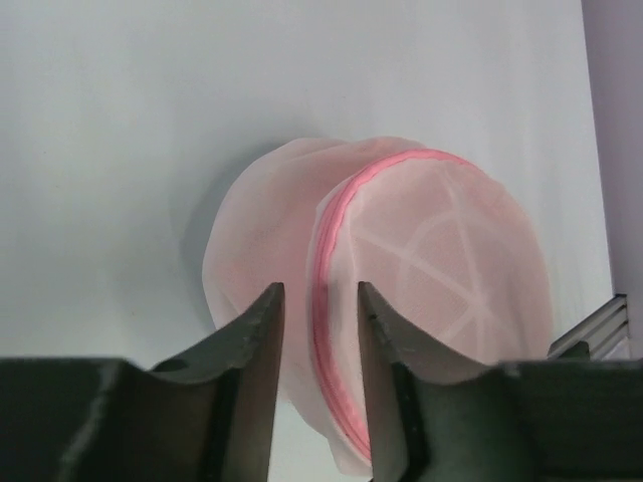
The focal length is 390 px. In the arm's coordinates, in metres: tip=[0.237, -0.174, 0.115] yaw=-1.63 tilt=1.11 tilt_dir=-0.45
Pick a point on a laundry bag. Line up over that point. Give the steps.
Laundry bag: at (325, 216)
Spot straight below the gripper: (320, 290)
Error right in the picture ≈ 0.004 m
Error up in the picture ≈ 0.029 m
Picture right, in the arm's axes = (cos(yaw), sin(yaw)) = (cos(-1.63), sin(-1.63)) = (-0.059, -0.998)
Picture up, in the arm's axes = (-sin(yaw), cos(yaw)) = (0.998, -0.059)
Move = error right * picture right + error up * picture up = 0.004 * (-0.059, -0.998) + 0.029 * (0.998, -0.059) = (0.029, -0.006) m
New position = tip + move = (0.237, -0.174) + (0.029, -0.006) = (0.266, -0.180) m
Length of the move = sqrt(0.029^2 + (-0.006)^2) = 0.030 m
Lined up already (within 0.02 m)? 0.030 >= 0.02, so no
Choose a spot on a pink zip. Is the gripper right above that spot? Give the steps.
Pink zip: at (345, 412)
Spot straight below the gripper: (320, 290)
Error right in the picture ≈ 0.008 m
Error up in the picture ≈ -0.045 m
Picture right, in the arm's axes = (cos(yaw), sin(yaw)) = (cos(-1.63), sin(-1.63)) = (-0.059, -0.998)
Picture up, in the arm's axes = (-sin(yaw), cos(yaw)) = (0.998, -0.059)
Move = error right * picture right + error up * picture up = 0.008 * (-0.059, -0.998) + (-0.045) * (0.998, -0.059) = (-0.045, -0.005) m
New position = tip + move = (0.237, -0.174) + (-0.045, -0.005) = (0.192, -0.179) m
Length of the move = sqrt((-0.045)^2 + (-0.005)^2) = 0.045 m
Lined up (within 0.02 m)? 0.045 >= 0.02, so no
